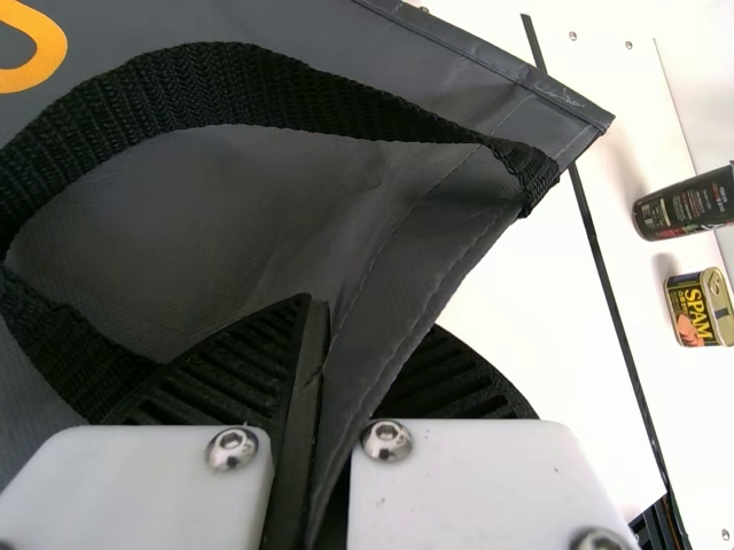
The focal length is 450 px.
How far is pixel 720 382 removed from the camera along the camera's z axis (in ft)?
2.019

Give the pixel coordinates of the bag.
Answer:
(424,245)

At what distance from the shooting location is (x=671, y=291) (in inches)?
23.03

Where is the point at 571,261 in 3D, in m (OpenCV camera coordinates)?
(0.235, -0.007, 0.512)

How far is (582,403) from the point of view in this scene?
0.474m

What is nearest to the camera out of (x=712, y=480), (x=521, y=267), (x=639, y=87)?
(x=521, y=267)

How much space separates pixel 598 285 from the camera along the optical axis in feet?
1.726

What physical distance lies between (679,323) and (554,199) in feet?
0.817

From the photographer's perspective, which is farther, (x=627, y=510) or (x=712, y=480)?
(x=712, y=480)

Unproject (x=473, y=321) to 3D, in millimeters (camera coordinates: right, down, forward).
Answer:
(101, 51, 428)

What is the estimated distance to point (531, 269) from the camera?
478mm

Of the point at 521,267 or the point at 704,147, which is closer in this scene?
the point at 521,267

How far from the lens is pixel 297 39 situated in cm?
29.9

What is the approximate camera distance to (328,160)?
0.888 ft

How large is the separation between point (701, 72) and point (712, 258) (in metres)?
0.283

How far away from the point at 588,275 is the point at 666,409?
199 mm

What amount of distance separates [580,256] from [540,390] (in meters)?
0.172

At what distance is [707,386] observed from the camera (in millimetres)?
596
